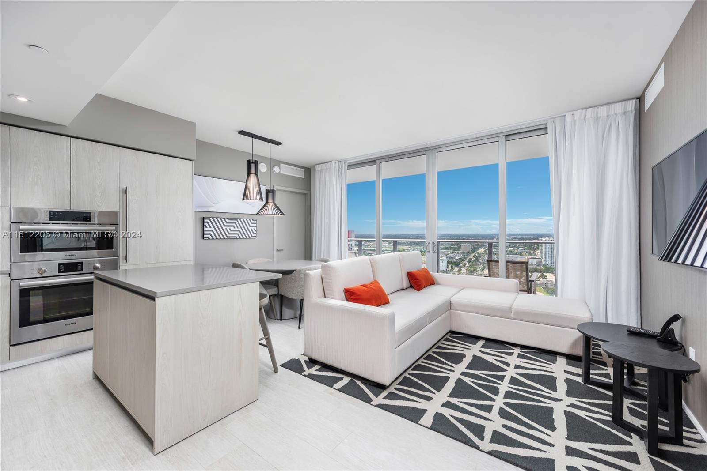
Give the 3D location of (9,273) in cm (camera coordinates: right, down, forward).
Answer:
(-308, 34, 255)

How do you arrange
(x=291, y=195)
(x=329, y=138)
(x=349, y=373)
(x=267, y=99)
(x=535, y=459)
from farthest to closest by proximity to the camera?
(x=291, y=195)
(x=329, y=138)
(x=267, y=99)
(x=349, y=373)
(x=535, y=459)

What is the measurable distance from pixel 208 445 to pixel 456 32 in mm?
3164

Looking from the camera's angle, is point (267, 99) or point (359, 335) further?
point (267, 99)

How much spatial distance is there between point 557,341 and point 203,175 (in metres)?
5.19

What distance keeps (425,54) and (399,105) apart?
100cm

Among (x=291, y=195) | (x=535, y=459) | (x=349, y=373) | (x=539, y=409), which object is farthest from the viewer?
(x=291, y=195)

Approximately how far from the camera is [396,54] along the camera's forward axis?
2.35 metres

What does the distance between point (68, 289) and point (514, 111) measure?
17.5 ft

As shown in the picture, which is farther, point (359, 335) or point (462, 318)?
point (462, 318)

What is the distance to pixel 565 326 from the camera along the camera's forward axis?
9.09 ft

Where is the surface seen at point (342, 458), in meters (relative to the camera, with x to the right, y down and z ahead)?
(-0.06, 1.22, 1.55)

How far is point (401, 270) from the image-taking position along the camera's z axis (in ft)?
12.8

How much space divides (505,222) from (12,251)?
5535 millimetres

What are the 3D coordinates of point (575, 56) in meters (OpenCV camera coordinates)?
(1.87, -1.50, 2.38)

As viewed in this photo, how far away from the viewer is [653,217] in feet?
8.54

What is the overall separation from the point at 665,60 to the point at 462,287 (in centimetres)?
294

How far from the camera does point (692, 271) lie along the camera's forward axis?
73.0 inches

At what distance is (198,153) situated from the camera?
179 inches

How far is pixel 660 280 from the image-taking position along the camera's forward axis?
2.48 meters

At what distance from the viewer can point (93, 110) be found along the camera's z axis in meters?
2.92

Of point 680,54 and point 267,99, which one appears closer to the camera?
point 680,54

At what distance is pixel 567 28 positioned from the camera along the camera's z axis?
6.71 ft
